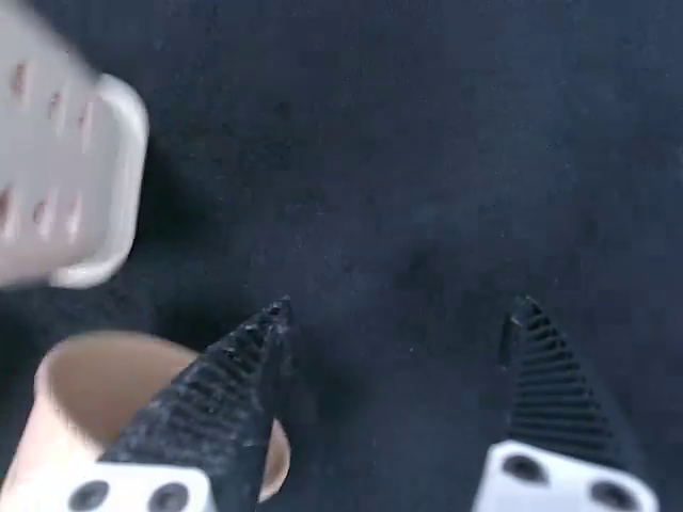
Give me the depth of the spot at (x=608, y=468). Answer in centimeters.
Looking through the camera, the spot at (x=608, y=468) is about 8 cm away.

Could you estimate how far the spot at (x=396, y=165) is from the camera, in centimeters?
The spot at (x=396, y=165) has a depth from the camera of 20 cm.

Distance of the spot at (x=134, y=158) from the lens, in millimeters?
Seen from the camera, the spot at (x=134, y=158) lies at a depth of 178 mm.

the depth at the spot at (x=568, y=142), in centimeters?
The depth of the spot at (x=568, y=142) is 21 cm.

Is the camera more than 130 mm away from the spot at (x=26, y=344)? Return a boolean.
True

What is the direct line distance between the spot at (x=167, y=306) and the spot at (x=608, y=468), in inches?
The real-world distance between the spot at (x=167, y=306) and the spot at (x=608, y=468) is approximately 6 in.

